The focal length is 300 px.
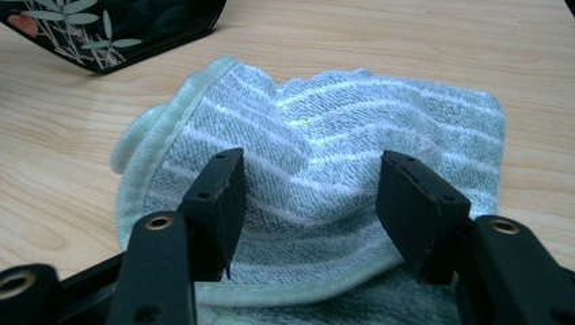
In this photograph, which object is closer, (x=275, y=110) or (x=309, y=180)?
(x=309, y=180)

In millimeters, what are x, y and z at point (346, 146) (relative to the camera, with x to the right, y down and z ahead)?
(24, -6, 117)

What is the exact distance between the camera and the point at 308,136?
131 millimetres

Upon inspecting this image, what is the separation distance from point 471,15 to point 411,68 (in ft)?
0.356

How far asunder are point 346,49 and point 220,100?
16.1 cm

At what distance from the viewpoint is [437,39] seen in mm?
242

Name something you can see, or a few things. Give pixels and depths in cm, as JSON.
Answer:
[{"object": "crumpled pale green striped towel", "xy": [326, 148], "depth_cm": 12.1}, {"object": "tray", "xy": [102, 34], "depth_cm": 21.4}]

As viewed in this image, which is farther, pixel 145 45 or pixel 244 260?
pixel 145 45

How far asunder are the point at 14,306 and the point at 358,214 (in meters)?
0.091

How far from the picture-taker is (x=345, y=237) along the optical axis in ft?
0.369

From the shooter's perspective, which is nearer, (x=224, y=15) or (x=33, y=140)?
(x=33, y=140)

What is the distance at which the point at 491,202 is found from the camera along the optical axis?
10.9 cm

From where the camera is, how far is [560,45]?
0.228 meters

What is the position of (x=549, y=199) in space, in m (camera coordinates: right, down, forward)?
(0.130, 0.019, 0.145)

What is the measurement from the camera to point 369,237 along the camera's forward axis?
10.4 centimetres

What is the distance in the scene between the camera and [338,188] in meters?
0.106

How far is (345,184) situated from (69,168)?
0.164m

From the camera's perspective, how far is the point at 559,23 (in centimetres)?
24.9
